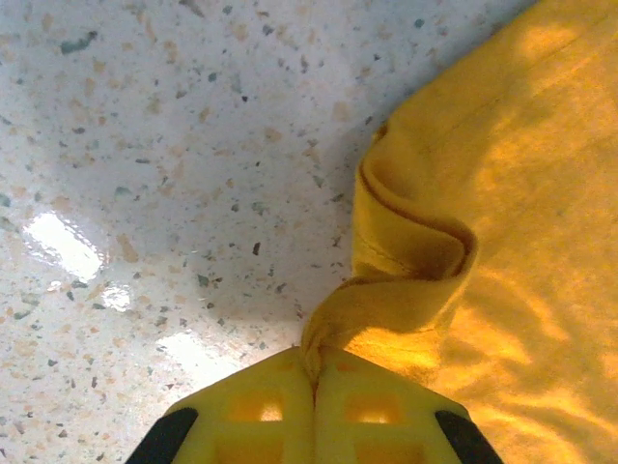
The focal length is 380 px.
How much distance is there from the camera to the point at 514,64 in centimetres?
9.3

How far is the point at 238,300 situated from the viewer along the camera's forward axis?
0.10 metres

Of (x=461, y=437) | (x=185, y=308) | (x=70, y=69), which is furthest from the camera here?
(x=185, y=308)

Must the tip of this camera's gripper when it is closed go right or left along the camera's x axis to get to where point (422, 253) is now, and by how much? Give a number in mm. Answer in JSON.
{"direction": "right", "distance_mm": 28}

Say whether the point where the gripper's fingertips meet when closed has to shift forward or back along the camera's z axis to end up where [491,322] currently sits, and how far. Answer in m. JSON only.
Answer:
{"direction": "forward", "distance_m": 0.023}

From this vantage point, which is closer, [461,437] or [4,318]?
[461,437]

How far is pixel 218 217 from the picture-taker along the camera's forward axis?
92mm

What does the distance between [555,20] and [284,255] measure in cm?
8.8

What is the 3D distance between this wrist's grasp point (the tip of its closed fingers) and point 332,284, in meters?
0.02

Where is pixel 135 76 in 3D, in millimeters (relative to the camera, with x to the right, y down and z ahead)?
(-37, -33, 80)

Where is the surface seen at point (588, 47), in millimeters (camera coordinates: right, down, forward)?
(71, -47, 95)

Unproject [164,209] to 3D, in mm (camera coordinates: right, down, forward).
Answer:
(-34, -5, 89)

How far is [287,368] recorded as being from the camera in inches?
3.09

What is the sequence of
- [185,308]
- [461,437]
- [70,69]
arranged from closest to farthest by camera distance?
[461,437], [70,69], [185,308]

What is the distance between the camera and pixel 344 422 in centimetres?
5.9

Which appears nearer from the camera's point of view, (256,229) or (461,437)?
(461,437)

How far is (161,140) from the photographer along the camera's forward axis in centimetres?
8.4

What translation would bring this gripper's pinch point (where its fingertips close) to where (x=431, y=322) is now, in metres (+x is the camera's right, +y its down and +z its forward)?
(0.030, -0.011, 0.004)

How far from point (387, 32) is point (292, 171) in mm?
39

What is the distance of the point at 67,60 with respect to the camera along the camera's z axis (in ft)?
0.25

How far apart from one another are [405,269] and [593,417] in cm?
10.7

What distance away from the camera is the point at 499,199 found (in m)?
0.10

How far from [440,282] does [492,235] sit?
2.6 centimetres

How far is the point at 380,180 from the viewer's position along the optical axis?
92 millimetres

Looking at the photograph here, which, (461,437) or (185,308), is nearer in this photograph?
(461,437)

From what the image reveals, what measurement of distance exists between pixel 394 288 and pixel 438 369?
0.133 ft
